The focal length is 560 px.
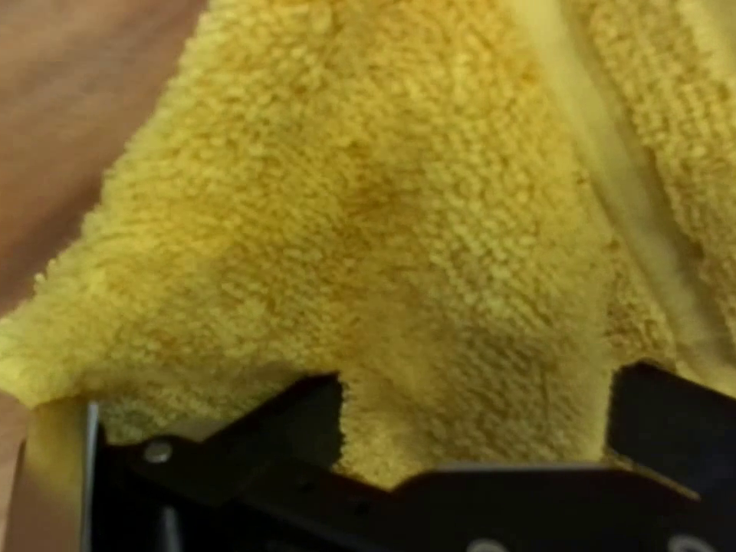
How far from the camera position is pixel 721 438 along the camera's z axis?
95 millimetres

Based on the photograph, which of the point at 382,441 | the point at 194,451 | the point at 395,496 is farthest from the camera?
the point at 382,441

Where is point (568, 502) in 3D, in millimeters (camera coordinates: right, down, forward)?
(31, 35, 88)

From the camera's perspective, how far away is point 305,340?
138 mm

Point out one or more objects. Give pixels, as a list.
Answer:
- towel (356, 199)

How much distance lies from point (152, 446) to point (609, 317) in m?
0.11

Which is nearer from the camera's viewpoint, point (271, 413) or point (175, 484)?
point (175, 484)

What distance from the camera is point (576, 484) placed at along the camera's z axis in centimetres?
9.3

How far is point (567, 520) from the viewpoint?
8.5cm

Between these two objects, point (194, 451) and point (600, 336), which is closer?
point (194, 451)

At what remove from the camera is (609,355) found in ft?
0.49

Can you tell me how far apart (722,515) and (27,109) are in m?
0.14

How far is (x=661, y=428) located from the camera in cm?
13.3

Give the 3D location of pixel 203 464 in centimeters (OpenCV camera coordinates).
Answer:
(-2.9, 3.3, 9.8)

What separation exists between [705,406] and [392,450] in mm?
74

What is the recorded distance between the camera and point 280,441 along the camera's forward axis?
0.09 metres

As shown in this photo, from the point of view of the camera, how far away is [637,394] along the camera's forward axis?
0.472ft

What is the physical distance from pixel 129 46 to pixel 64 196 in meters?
0.04
